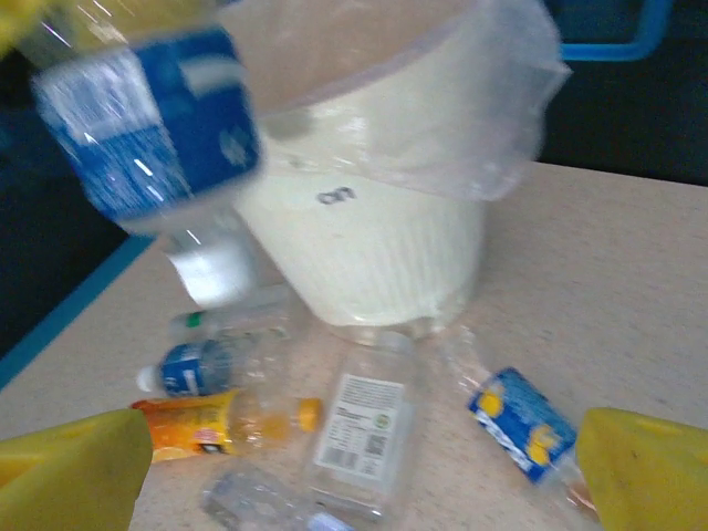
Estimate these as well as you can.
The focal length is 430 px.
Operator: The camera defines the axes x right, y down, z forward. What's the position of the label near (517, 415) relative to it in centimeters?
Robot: (12.7, 11.4, 33.8)
